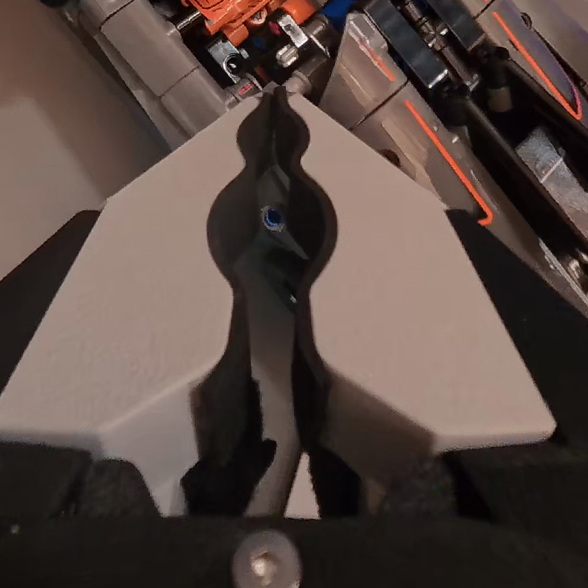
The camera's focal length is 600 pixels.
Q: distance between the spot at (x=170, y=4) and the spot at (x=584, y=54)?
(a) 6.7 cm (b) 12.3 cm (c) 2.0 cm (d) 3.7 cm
(b)
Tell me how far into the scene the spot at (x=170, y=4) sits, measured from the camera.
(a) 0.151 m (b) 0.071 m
(a)
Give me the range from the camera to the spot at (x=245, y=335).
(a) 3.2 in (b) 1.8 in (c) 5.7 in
(a)
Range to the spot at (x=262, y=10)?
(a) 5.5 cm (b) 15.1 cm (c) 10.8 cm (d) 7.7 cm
(b)
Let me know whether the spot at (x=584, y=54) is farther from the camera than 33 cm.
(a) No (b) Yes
(a)
